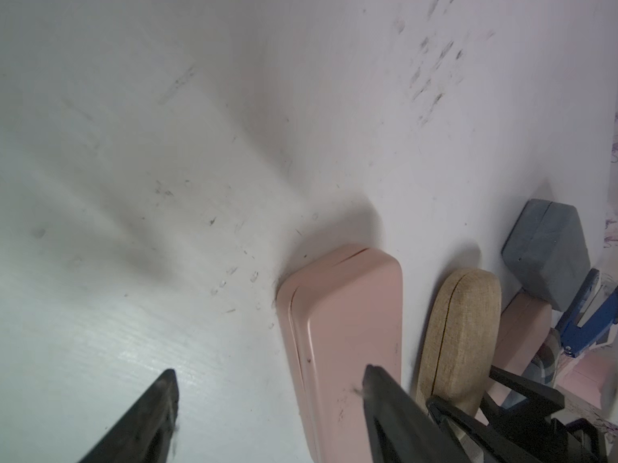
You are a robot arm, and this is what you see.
Question: camera to the spot at (387, 62) distance pls
Answer: ~15.2 cm

Question: Say the depth of the spot at (490, 78).
Answer: ~20.8 cm

Question: The spot at (549, 374) vs the spot at (329, 73), which is nearer the lens?
Answer: the spot at (329, 73)

Question: I want to know how far the spot at (329, 73) is from the spot at (475, 365).
Answer: ~25.5 cm

Question: Can you tell how far the spot at (475, 365) is from the camera?
Answer: ~25.5 cm

Question: Kindly provide the distance between the spot at (549, 374) and the spot at (387, 62).
Answer: ~47.4 cm

Question: What's the distance to the spot at (196, 45) from the camera position?
Answer: ~9.9 cm

